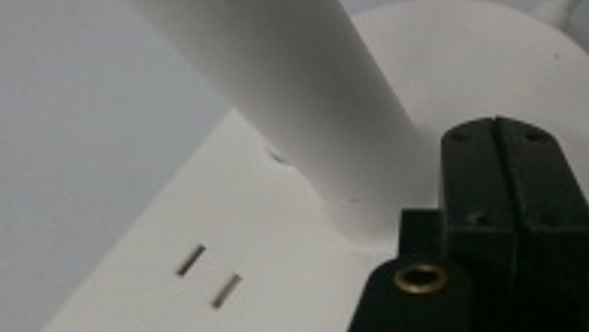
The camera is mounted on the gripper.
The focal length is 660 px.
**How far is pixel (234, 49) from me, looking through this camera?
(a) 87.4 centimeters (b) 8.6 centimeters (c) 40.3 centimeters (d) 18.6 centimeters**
(b)

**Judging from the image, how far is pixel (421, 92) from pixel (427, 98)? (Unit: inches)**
0.1 inches

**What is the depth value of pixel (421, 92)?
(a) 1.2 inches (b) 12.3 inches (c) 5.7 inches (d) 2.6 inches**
(c)

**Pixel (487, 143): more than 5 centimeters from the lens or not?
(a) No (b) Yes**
(b)

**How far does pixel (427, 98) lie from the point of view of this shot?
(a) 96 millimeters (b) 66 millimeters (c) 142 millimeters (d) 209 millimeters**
(c)

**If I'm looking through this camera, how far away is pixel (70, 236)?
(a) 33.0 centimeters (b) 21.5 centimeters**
(b)

